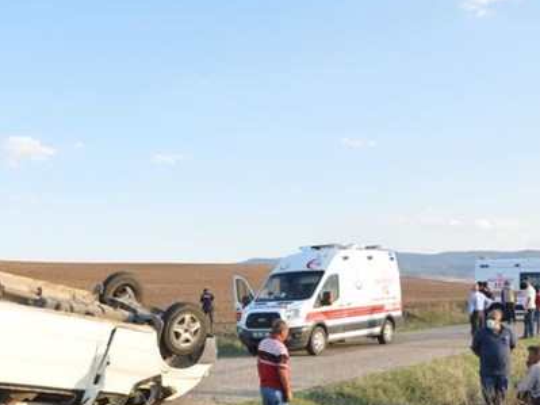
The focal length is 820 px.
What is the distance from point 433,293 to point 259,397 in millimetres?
62628

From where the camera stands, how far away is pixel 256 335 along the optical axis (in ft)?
59.4

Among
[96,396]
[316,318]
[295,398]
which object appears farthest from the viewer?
[316,318]

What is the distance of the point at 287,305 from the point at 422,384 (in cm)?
447

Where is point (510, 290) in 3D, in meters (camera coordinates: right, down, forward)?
(7.20, 2.64, 24.92)

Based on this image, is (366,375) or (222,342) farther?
(222,342)

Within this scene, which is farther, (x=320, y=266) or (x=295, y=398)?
(x=320, y=266)

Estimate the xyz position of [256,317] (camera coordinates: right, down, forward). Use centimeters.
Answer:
(-30, 255, 1817)

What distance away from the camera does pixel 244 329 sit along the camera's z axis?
60.1ft

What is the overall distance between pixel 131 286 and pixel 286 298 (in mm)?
7745

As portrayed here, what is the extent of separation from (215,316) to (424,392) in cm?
2098

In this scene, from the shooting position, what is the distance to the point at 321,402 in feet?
40.4

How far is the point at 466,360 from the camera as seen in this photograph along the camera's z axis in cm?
1674

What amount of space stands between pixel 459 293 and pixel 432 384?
6169 cm

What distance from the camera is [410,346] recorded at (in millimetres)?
20246

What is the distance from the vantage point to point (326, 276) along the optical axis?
61.9ft

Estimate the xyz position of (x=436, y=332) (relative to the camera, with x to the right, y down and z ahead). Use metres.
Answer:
(5.08, 3.98, 25.35)

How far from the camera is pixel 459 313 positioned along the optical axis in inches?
1309

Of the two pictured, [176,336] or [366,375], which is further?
[366,375]

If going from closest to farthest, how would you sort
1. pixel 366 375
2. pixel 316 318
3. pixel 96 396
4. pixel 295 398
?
1. pixel 96 396
2. pixel 295 398
3. pixel 366 375
4. pixel 316 318

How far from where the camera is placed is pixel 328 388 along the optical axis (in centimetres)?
1310

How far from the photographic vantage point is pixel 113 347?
9.50 metres

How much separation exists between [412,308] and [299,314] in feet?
57.6
